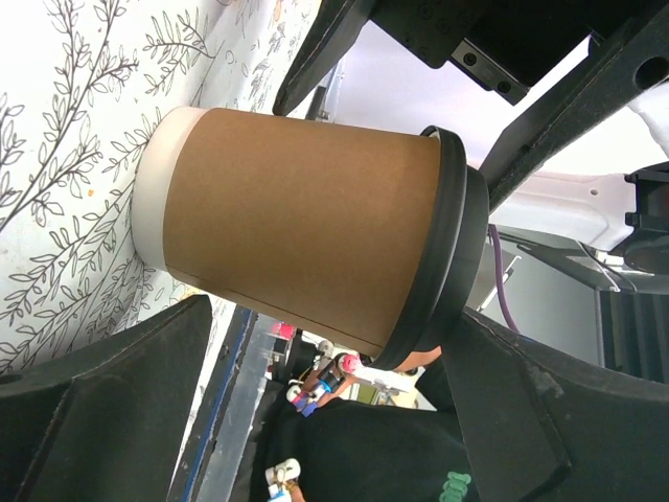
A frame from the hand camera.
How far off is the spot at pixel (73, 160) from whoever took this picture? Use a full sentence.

Looking through the camera, the spot at pixel (73, 160) is about 96 mm away.

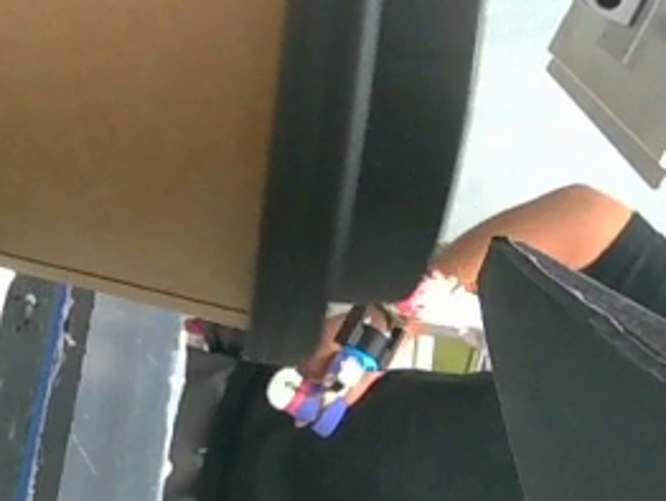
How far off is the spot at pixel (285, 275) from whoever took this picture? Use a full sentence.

Looking through the camera, the spot at pixel (285, 275) is about 105 mm away.

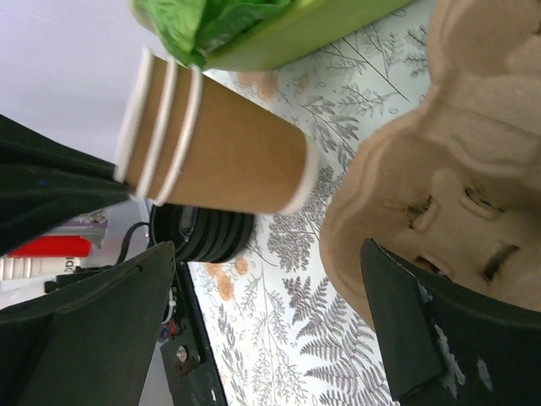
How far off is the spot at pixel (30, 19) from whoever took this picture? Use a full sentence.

Looking through the camera, the spot at pixel (30, 19) is about 396 mm away.

